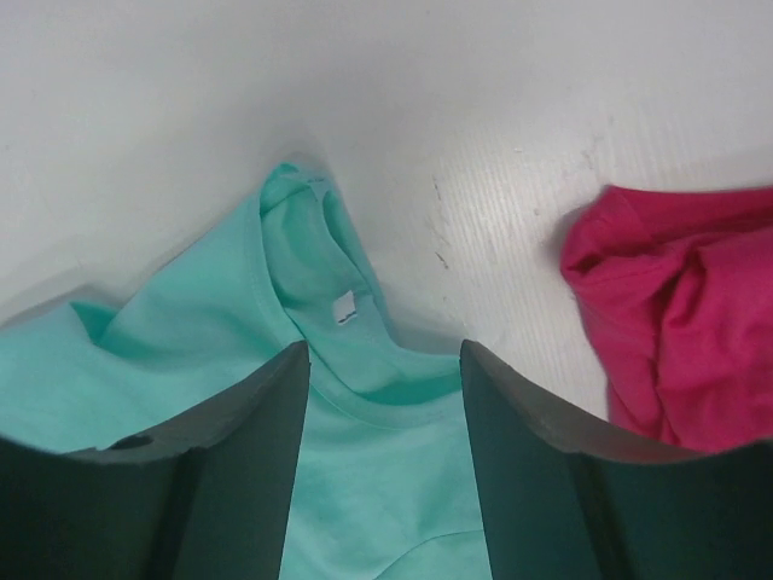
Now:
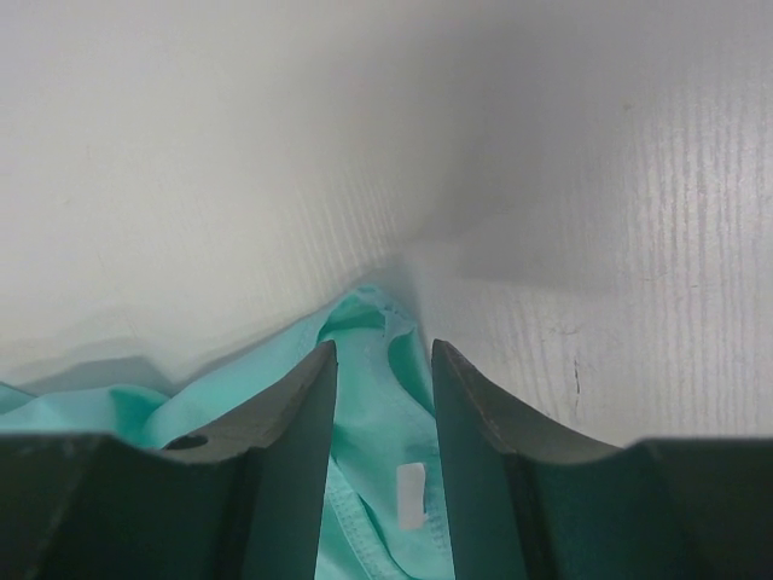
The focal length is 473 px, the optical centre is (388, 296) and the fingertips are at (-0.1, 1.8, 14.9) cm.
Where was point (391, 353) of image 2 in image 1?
[324, 212]
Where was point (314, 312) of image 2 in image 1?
[250, 191]
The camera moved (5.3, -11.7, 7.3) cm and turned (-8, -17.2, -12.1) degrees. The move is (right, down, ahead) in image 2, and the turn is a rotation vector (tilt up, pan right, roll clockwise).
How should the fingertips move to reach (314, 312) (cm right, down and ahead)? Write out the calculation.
Same point in image 1: (250, 191)
Lens distortion: small
With the camera's turn undone = (250, 191) rotated by (8, 17.2, 12.1) degrees = (424, 112)
Shift in y = 112 - 312 = -200 px
Pixels from centre = 112 - 296 = -184 px
Depth = (focal length × move down - pixels from centre × move ahead) / shift = (473 × (-11.7) - (-184) × 7.3) / (-200) = (-5534.1 - (-1343.2)) / (-200) = -4190.9 / (-200) = 21.0 cm
Right of the camera = (x - centre x) × depth / focal length = (314 - 388) × 21.0 / 473 = -3.3 cm
Down from the camera = (y - centre y) × depth / focal length = (312 - 296) × 21.0 / 473 = 0.7 cm
Offset = (right, down, depth) - fingertips = (-3.3, 0.7, 21.0) - (-0.1, 1.8, 14.9) = (-3.2, -1.1, 6.1) cm
Between the fingers? no
